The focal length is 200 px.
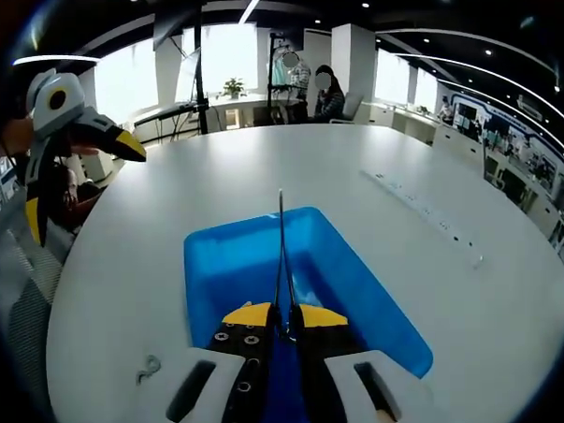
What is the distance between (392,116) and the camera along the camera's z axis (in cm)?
229.6

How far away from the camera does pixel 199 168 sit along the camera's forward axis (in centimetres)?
38.2

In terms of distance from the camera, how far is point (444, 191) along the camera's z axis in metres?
0.334

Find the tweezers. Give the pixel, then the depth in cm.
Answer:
[281,250], 19.0 cm

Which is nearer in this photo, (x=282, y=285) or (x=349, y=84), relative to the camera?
(x=282, y=285)

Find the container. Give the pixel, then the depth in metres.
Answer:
(360, 297), 0.129 metres

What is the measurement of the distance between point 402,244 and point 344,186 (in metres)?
0.146

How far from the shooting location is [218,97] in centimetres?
267.6

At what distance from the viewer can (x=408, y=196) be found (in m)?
0.307

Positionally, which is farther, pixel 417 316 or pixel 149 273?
pixel 149 273

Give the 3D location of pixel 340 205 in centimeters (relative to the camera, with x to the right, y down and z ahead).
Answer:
(8.5, -0.9, 27.8)

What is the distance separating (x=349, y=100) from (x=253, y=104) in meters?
1.065

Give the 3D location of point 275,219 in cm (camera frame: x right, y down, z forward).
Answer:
(-0.6, 0.7, 17.5)

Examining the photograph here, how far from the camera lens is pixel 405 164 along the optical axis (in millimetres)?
439

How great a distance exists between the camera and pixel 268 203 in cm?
28.0

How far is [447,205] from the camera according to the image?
0.941ft

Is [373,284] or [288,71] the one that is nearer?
[373,284]

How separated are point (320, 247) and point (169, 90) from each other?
174.73 inches

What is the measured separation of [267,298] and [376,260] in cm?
12.2
